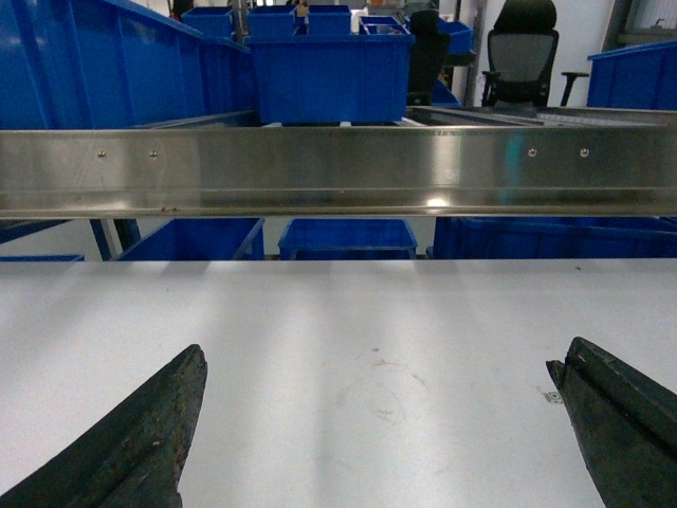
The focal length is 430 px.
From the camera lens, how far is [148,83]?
2.086 feet

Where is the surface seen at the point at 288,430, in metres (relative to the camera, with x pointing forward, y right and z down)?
(0.337, -0.048, 0.132)

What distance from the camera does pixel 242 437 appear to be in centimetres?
33.1

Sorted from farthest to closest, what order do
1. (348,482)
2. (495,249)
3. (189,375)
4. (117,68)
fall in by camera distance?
(495,249), (117,68), (348,482), (189,375)

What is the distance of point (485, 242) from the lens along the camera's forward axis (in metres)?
0.849

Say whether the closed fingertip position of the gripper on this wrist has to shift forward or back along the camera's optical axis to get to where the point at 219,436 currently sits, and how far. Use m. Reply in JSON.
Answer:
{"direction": "forward", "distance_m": 0.232}

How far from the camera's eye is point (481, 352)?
0.415 m

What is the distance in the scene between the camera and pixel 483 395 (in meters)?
0.368

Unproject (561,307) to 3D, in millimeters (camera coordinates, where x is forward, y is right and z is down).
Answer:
(482, 239, 50)

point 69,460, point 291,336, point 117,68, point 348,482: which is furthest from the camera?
point 117,68

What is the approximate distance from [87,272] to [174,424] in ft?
1.818

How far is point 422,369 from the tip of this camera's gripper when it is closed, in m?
0.311

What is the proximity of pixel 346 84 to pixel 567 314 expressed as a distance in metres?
0.670

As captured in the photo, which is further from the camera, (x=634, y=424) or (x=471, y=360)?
(x=471, y=360)

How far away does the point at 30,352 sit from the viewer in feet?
1.374

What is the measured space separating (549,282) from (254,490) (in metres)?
0.411

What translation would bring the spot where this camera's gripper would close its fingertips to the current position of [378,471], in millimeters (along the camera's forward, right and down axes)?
(207, 12, 128)

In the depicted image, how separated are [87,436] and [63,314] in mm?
486

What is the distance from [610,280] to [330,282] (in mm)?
347

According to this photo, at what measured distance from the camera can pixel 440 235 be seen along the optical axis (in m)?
1.073

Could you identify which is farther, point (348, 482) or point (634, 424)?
point (348, 482)

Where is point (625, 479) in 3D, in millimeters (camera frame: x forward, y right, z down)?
(82, 53, 42)

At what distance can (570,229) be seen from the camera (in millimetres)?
844

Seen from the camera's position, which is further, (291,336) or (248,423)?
(291,336)

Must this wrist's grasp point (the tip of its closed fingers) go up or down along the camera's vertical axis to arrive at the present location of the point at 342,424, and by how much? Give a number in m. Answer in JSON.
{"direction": "down", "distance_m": 0.107}

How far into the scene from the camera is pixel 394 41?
867mm

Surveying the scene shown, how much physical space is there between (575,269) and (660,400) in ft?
1.748
